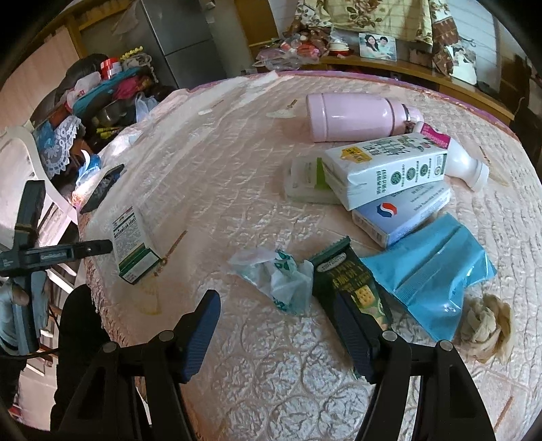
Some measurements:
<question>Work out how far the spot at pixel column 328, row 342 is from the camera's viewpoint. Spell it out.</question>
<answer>five inches</answer>
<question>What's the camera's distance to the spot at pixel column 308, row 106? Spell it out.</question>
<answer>eight inches</answer>
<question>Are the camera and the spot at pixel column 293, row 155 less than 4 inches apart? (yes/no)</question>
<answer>no</answer>
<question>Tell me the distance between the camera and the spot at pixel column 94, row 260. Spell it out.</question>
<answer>ten inches</answer>
